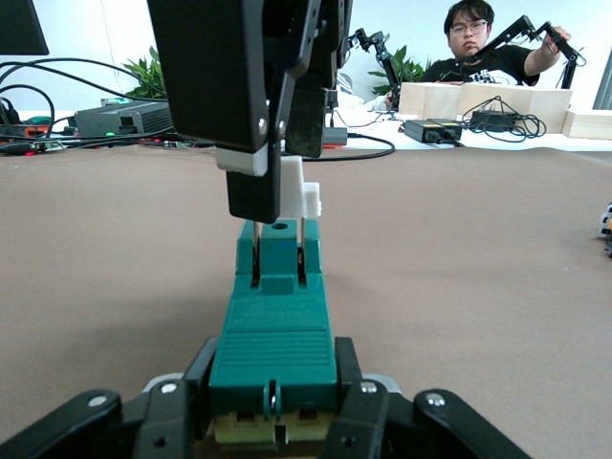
Out of the surface at (42, 296) and the white slider at (298, 191), which one is the farther away?
Answer:
The farther one is the surface at (42, 296).
Give me the depth of the switch at (273, 335).
Answer:
Somewhere near 140 millimeters.
With the surface at (344, 419) as zero, what's the depth of the surface at (382, 253)?
Answer:
Roughly 175 millimeters.
Verify: the surface at (529, 383) has smaller depth from the camera than the surface at (430, 317). Yes or no?
Answer:
Yes.
How far is it from the white slider at (298, 191) over to the switch at (273, 335)?
Answer:
Around 66 millimeters, point to point.
If I'm looking through this camera, how far away is the surface at (175, 360)?
Answer:
Estimated at 171 millimeters.
